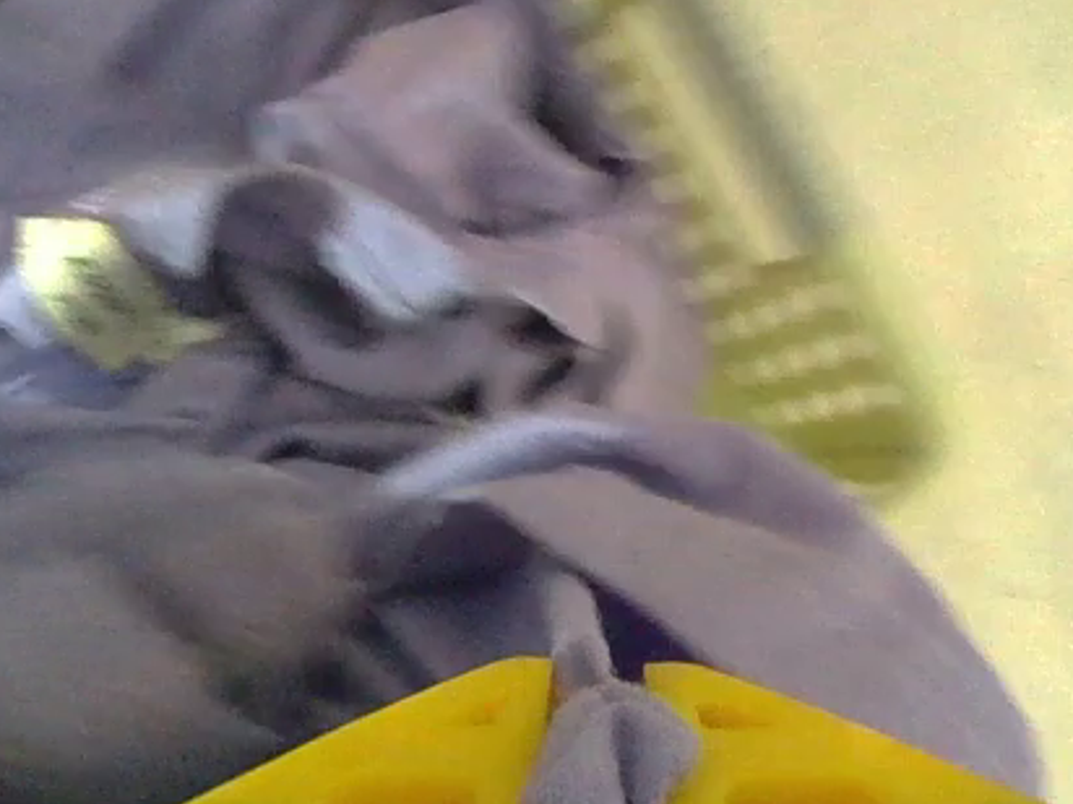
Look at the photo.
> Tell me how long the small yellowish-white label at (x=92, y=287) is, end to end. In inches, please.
about 1.6 inches
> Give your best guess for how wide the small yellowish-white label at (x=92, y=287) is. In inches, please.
about 0.9 inches
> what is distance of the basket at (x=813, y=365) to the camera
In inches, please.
about 11.3 inches
